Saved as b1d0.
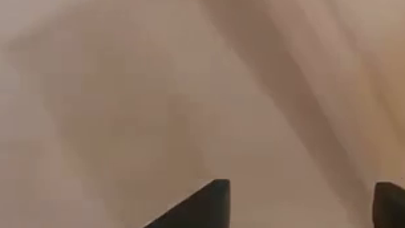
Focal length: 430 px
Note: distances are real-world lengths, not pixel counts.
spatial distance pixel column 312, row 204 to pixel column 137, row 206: 71 millimetres
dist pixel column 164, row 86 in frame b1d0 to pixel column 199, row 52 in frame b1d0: 19 millimetres
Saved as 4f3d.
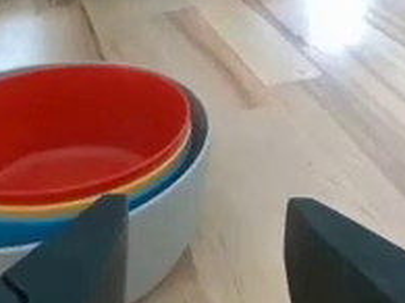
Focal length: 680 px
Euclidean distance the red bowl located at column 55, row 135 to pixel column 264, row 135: 133 millimetres
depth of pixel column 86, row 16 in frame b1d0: 167 millimetres
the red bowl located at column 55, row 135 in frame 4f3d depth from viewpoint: 336 millimetres
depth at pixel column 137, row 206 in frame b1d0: 168 millimetres
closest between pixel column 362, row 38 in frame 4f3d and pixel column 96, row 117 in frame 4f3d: pixel column 96, row 117 in frame 4f3d
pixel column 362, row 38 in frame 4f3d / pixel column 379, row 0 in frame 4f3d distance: 87 millimetres
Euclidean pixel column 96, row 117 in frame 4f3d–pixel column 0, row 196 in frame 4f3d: 100 millimetres
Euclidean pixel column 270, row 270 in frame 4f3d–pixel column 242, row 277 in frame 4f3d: 13 millimetres
